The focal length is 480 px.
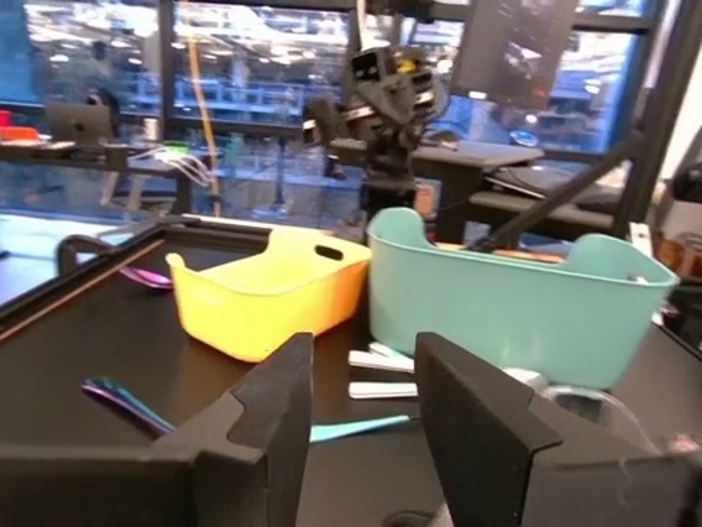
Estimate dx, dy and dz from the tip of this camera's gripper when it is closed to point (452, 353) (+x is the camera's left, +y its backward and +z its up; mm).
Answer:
(-17, 17, 3)

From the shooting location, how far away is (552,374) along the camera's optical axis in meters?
0.445

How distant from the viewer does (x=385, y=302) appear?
463 millimetres

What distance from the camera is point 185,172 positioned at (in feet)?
6.924

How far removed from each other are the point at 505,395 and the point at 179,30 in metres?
3.682

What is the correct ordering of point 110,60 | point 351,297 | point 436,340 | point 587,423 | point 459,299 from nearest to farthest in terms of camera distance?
point 587,423 < point 436,340 < point 459,299 < point 351,297 < point 110,60

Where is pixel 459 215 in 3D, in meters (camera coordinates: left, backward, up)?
(-0.247, -1.107, 0.109)

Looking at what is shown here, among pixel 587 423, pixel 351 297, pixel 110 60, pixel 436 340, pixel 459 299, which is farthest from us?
pixel 110 60

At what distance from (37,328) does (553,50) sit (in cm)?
128.9

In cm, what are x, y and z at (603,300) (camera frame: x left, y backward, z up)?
(-21.1, -41.1, -3.2)

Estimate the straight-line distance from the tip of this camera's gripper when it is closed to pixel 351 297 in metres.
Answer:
0.422

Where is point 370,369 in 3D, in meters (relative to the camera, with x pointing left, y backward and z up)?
(-0.018, -0.443, -0.099)

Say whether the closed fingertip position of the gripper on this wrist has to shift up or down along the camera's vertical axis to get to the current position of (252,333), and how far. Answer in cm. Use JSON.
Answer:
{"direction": "down", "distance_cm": 4.1}

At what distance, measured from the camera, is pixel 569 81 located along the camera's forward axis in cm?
329.3

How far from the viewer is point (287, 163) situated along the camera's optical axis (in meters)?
3.442

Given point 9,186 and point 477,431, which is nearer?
point 477,431

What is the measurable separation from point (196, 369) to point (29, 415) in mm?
130

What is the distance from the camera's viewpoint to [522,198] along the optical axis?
3.542 feet

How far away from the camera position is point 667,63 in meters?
0.641

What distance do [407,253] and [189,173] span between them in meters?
1.911

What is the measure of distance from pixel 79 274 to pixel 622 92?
145.17 inches

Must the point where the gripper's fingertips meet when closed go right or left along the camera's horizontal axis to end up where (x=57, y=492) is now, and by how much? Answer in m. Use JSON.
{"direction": "left", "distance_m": 0.025}

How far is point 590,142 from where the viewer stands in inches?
134.27

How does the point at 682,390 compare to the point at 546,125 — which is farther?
the point at 546,125

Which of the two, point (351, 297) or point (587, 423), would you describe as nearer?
point (587, 423)

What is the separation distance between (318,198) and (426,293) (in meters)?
3.102

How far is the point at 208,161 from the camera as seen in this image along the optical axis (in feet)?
7.689
